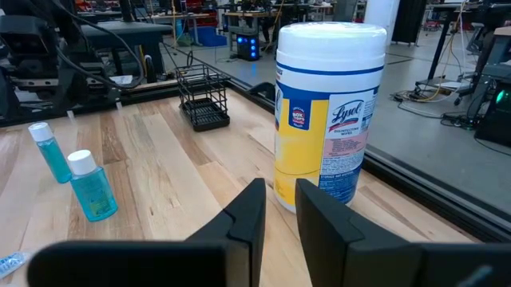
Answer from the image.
### Which side of the white cap at (82, 163) are the jaws on in the picture, left or right?
right

### right or left: gripper position relative to the teal white-capped bottle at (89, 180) in the photo?
right

### Hey, if I nudge the gripper 0.3 m forward, are the fingertips going to end up past the teal white-capped bottle? Yes or no?
yes

